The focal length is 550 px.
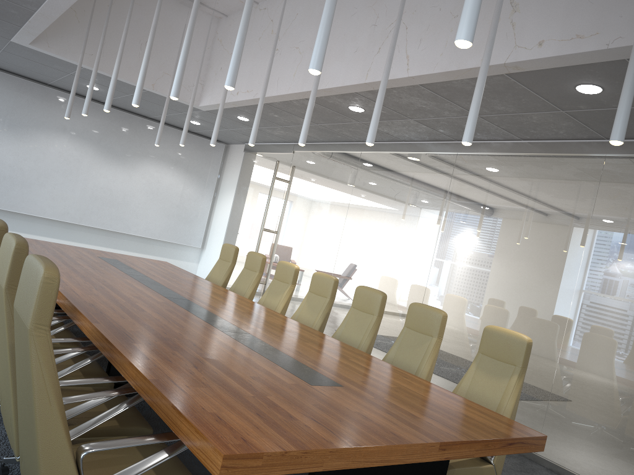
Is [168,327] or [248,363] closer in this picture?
[248,363]

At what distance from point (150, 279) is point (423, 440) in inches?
168

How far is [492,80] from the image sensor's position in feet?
16.1

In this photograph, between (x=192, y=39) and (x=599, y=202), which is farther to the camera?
(x=192, y=39)

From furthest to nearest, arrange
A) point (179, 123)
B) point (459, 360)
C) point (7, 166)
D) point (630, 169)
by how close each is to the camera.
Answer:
point (179, 123) > point (7, 166) > point (459, 360) > point (630, 169)

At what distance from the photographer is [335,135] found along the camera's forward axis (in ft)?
29.5

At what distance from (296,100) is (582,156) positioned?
3544 mm

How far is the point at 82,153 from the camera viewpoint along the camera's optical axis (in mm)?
11008

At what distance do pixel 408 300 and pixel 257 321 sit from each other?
3.10 m

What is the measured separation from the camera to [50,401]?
223 centimetres

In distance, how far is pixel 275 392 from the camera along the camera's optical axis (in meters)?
3.00

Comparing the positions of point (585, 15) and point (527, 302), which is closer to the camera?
point (585, 15)

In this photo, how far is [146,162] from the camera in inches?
464

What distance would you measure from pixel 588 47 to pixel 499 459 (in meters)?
3.06

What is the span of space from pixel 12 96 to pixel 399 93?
7860 millimetres

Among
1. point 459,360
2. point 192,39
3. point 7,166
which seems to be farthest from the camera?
point 7,166

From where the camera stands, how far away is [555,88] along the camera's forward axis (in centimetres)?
473

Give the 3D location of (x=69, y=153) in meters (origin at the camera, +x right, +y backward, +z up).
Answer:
(-4.90, -10.86, 1.66)

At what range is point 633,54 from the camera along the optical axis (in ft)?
9.65

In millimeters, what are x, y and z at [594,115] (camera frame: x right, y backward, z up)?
(2613, -5166, 1150)

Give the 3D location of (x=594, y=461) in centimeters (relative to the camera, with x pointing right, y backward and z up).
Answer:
(270, -536, -219)

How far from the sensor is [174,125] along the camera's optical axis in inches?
475

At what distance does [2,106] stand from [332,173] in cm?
622
